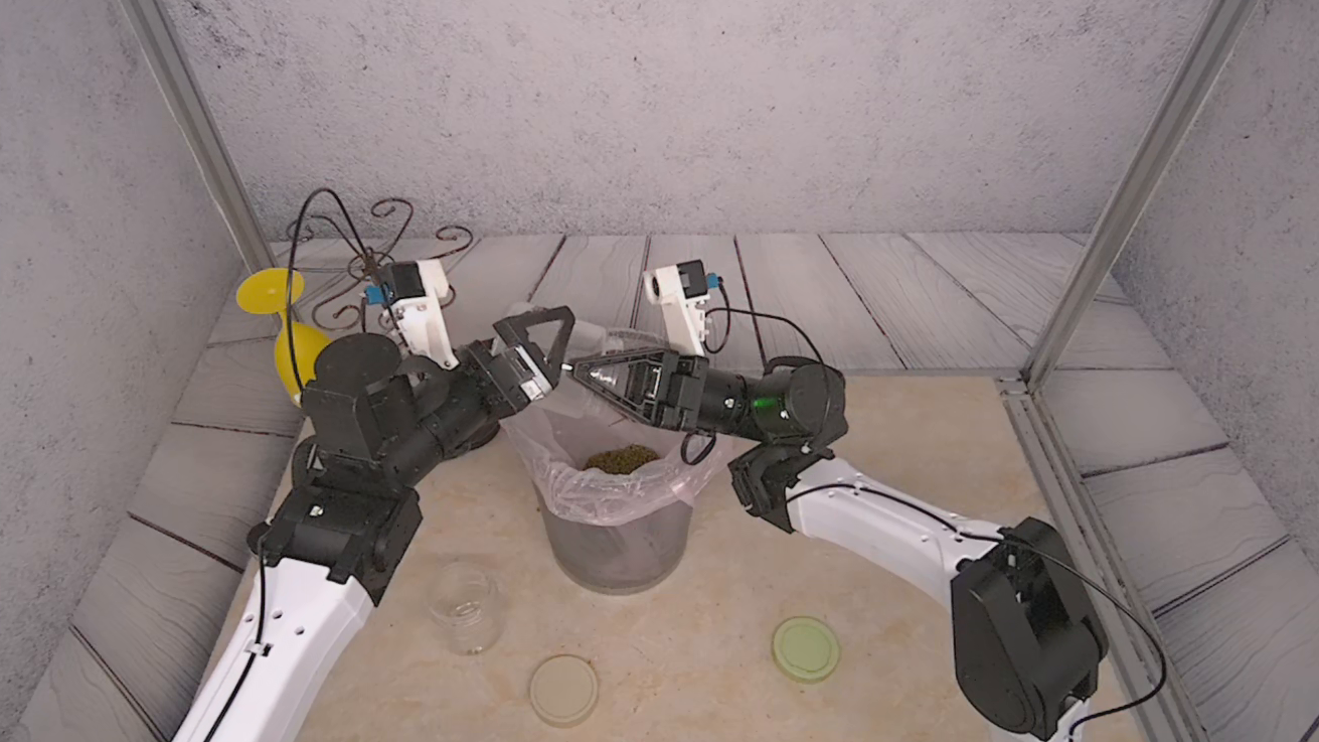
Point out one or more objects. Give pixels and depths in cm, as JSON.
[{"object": "green jar lid", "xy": [803, 646], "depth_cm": 92.6}, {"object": "glass jar with beige lid", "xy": [469, 617], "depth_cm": 86.7}, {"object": "pile of green mung beans", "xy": [633, 456], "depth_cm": 102.8}]
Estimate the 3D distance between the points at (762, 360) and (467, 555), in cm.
56.9
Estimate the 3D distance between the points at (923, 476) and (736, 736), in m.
0.48
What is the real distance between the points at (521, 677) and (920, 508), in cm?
53.2
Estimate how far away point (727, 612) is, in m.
0.97
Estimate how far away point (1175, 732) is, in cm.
88.5
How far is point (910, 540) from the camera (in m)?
0.57
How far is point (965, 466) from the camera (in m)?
1.12
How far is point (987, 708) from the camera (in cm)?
54.8
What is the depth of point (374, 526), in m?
0.50
